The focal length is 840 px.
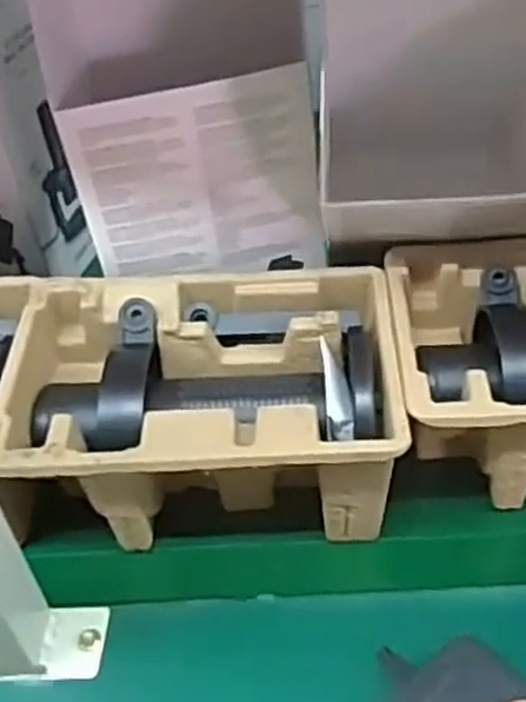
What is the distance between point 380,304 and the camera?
1.673 ft

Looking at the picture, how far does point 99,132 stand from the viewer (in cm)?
48.0

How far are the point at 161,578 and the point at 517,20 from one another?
0.397 m

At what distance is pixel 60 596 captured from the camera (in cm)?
49.9

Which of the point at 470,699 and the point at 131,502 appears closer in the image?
the point at 470,699

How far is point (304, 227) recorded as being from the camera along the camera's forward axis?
56.2cm

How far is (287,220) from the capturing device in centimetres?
55.7

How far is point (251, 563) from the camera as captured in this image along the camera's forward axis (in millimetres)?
541

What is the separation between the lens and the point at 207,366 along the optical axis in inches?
20.49

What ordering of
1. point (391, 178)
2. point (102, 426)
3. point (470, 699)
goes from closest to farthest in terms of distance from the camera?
point (470, 699) < point (102, 426) < point (391, 178)

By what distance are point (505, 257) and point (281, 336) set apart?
0.157m

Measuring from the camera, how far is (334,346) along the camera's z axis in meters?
0.516

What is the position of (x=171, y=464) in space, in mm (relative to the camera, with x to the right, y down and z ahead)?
(-47, 57, 448)

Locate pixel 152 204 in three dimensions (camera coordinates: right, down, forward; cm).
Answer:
(-6.9, -9.3, 52.4)

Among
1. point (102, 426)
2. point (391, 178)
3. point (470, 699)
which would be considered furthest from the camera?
point (391, 178)

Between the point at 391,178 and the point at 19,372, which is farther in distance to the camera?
the point at 391,178

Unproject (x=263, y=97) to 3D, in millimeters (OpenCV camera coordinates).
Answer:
(0, -150, 486)

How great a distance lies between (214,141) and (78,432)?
0.609 ft

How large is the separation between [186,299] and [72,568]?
0.564 ft

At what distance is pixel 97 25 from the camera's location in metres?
0.537

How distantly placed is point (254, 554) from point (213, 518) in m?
0.034

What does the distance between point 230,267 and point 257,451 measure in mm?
165
